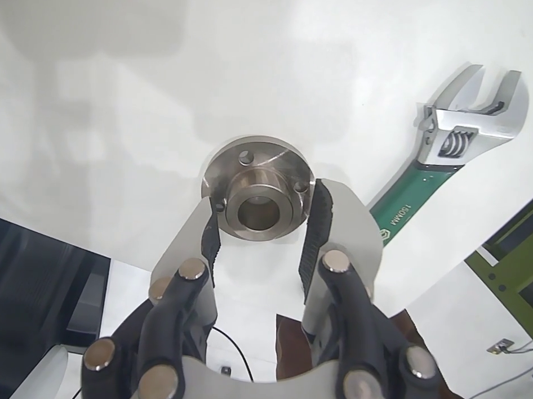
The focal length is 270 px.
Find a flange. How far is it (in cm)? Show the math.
Position in the image: (257, 182)
Edges: (232, 141), (285, 234)
Size in pixels = sqrt((285 - 232)**2 + (234 - 141)**2) = 107 px
Physical size ~ 4.9 cm
Distance = focal length * physical size / size in pixels = 270 * 4.9 / 107 = 12.4 cm
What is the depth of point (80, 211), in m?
0.144
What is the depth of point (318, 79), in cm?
11.1
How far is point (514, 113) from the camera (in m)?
0.109
